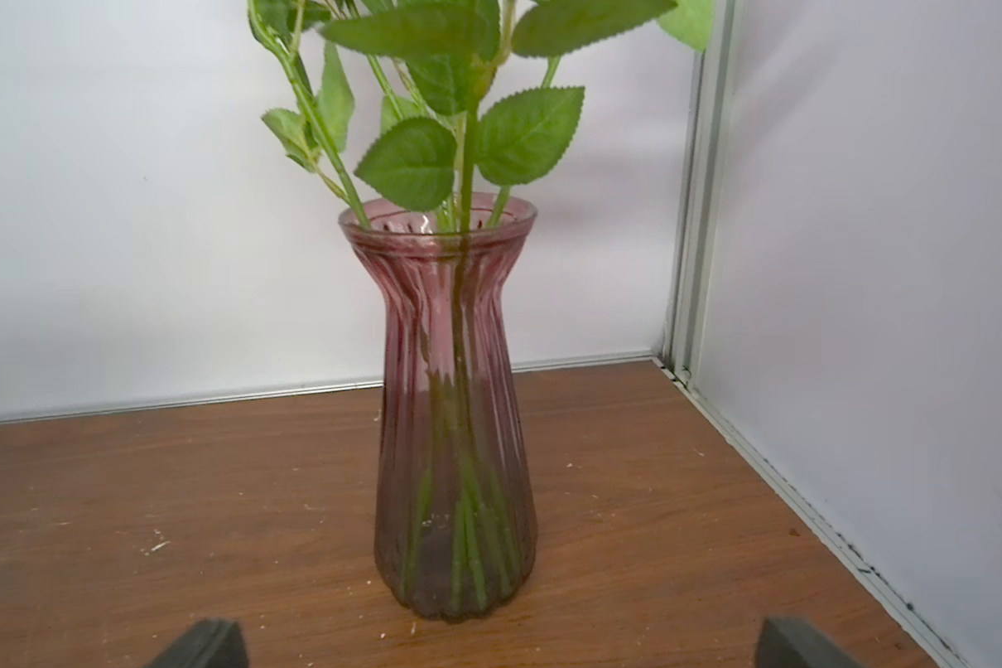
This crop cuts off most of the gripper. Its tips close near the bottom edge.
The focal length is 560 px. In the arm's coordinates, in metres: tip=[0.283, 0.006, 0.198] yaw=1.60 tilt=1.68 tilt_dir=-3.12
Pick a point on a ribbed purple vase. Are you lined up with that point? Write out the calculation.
Ribbed purple vase: at (453, 520)
Going straight down, the gripper lands: below the picture
Error right in the picture ~ -0.019 m
Error up in the picture ~ 0.180 m
Picture right, in the arm's axes = (cos(yaw), sin(yaw)) = (cos(1.60), sin(1.60)) = (-0.029, 1.000)
Picture up, in the arm's axes = (-sin(yaw), cos(yaw)) = (-1.000, -0.029)
Move = error right * picture right + error up * picture up = -0.019 * (-0.029, 1.000) + 0.180 * (-1.000, -0.029) = (-0.179, -0.024) m
New position = tip + move = (0.283, 0.006) + (-0.179, -0.024) = (0.104, -0.018) m
Length of the move = sqrt((-0.179)**2 + (-0.024)**2) = 0.181 m
Lined up (within 0.02 m)? 0.181 >= 0.02, so no
